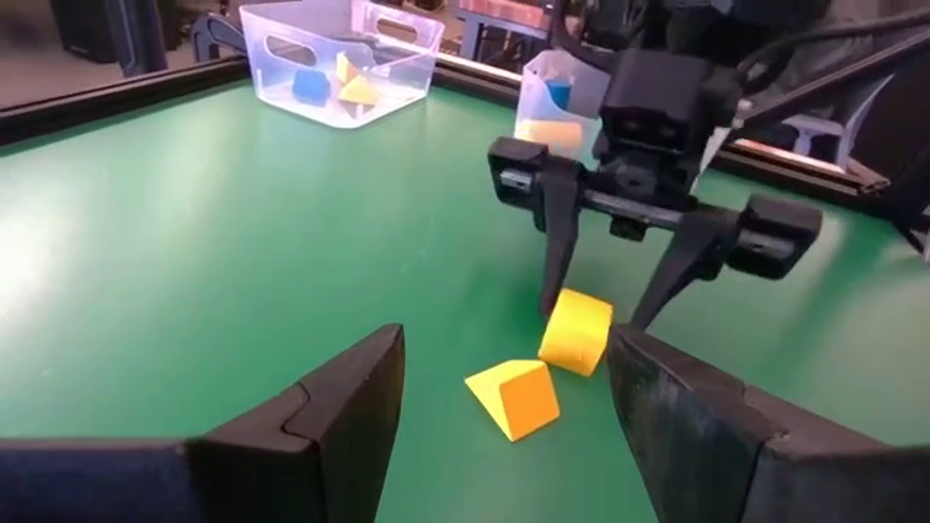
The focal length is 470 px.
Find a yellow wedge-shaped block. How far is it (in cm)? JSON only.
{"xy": [515, 391], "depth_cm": 21.6}
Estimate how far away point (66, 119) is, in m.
0.378
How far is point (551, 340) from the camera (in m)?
0.247
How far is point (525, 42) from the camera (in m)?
1.623
